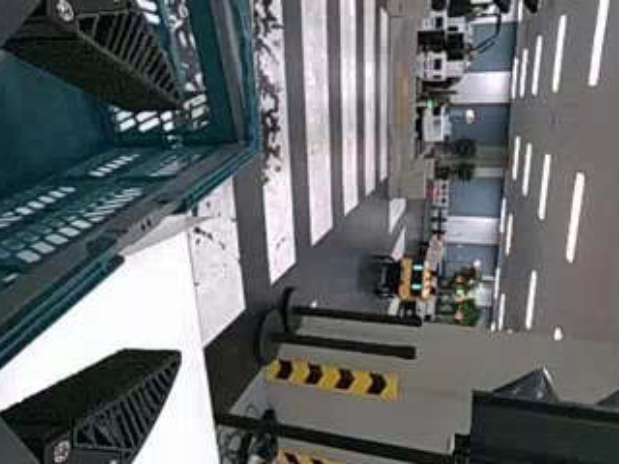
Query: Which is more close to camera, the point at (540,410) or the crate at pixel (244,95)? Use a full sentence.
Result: Between the point at (540,410) and the crate at pixel (244,95), the one closer to the camera is the crate at pixel (244,95).
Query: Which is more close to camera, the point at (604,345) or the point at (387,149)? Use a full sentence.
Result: Between the point at (604,345) and the point at (387,149), the one closer to the camera is the point at (604,345).
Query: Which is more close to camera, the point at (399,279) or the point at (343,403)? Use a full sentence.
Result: Between the point at (399,279) and the point at (343,403), the one closer to the camera is the point at (343,403).
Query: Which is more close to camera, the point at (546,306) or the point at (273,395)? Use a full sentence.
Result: Between the point at (546,306) and the point at (273,395), the one closer to the camera is the point at (273,395).
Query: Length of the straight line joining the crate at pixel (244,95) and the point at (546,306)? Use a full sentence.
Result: Between the crate at pixel (244,95) and the point at (546,306), the distance is 26 feet.
